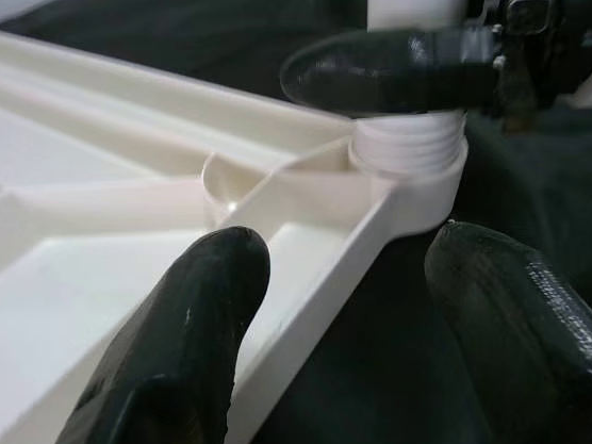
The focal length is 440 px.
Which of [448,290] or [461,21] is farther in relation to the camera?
[461,21]

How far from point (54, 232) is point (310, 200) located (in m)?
0.13

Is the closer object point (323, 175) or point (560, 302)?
point (560, 302)

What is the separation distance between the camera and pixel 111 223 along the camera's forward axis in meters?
0.21

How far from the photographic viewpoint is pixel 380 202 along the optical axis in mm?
173

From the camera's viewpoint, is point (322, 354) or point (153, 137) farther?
point (153, 137)

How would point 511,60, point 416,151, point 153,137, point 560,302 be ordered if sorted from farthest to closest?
1. point 153,137
2. point 416,151
3. point 511,60
4. point 560,302

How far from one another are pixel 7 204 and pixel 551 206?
0.852 feet

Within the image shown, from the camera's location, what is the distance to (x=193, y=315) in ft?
0.22

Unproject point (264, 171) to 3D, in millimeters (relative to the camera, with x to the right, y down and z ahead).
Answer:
(-14, -22, 197)

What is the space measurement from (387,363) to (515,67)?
104mm

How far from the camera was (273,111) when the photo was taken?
8.35 inches

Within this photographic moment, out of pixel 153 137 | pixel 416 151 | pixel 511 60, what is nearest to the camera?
pixel 511 60

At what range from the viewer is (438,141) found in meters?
0.17

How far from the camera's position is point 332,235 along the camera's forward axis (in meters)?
0.19

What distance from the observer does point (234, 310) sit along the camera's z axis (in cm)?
7.8

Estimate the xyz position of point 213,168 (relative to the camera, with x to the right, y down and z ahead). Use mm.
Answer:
(-37, -24, 198)

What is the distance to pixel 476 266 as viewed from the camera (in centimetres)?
7.7

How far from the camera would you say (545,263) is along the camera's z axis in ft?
0.23

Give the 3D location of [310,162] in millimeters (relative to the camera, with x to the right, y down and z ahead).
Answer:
(7, -26, 193)

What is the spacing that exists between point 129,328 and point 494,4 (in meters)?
0.13

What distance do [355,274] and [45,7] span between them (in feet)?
1.85

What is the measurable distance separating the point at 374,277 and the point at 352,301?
0.01 m
